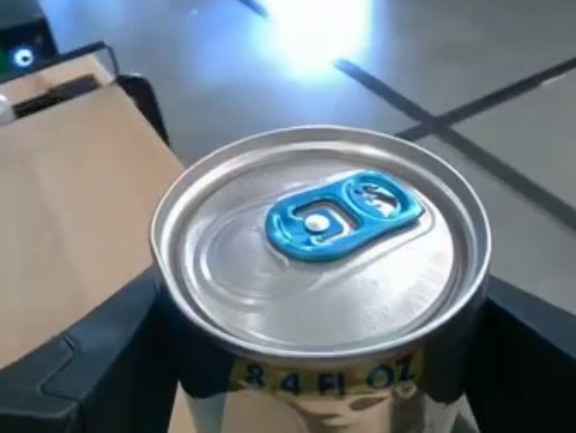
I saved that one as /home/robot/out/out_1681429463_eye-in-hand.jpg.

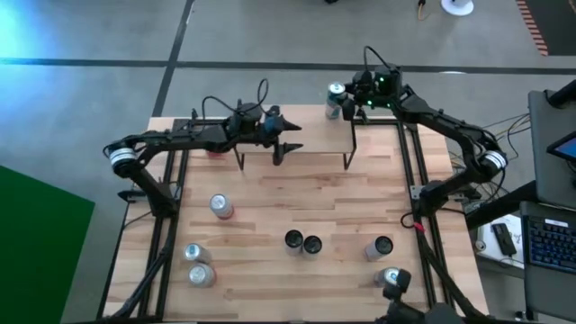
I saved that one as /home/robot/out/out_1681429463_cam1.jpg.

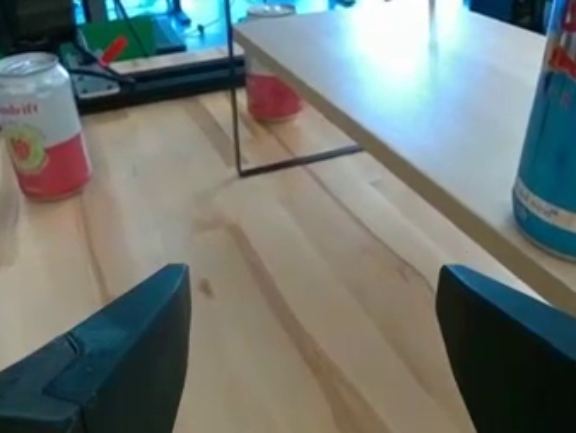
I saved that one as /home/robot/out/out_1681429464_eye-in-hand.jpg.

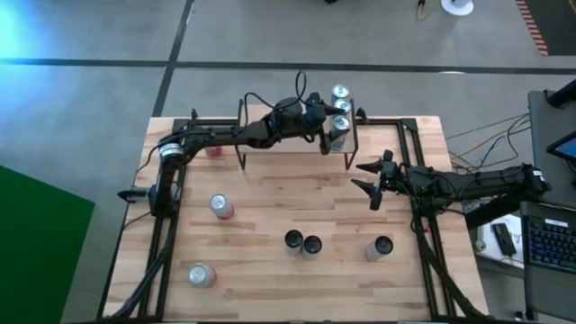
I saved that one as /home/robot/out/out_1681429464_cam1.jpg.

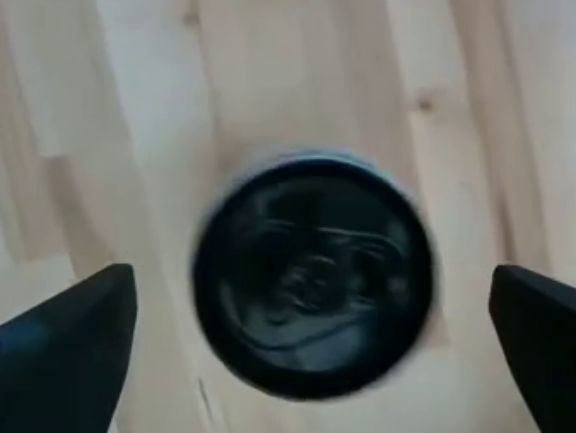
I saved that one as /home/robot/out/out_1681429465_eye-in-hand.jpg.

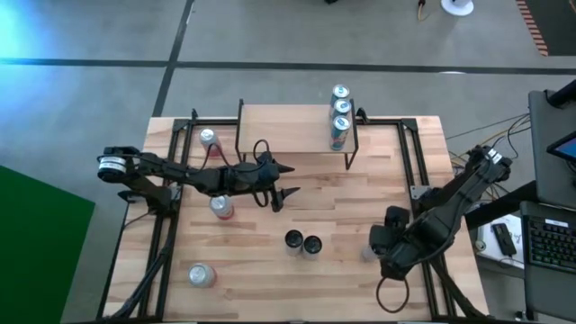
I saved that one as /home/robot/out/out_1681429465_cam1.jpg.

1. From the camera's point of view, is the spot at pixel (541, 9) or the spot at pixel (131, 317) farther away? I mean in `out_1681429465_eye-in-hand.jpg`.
The spot at pixel (541, 9)
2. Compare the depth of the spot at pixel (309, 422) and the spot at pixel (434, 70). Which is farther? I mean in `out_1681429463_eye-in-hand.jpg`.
The spot at pixel (434, 70)
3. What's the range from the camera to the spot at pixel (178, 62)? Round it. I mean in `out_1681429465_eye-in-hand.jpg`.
Approximately 26 cm
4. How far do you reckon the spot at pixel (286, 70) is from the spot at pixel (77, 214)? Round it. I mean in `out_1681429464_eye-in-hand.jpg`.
Approximately 24 cm
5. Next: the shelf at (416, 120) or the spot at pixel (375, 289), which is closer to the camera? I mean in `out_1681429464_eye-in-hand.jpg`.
The shelf at (416, 120)
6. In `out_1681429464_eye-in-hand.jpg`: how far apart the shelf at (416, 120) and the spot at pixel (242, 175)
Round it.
Approximately 27 cm
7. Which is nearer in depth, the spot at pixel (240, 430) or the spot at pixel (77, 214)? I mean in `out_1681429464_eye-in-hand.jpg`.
The spot at pixel (240, 430)
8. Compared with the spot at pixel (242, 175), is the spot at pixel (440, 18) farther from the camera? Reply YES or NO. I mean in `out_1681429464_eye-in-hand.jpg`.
NO
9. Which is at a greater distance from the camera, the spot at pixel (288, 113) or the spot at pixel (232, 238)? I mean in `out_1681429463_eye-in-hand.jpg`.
The spot at pixel (288, 113)
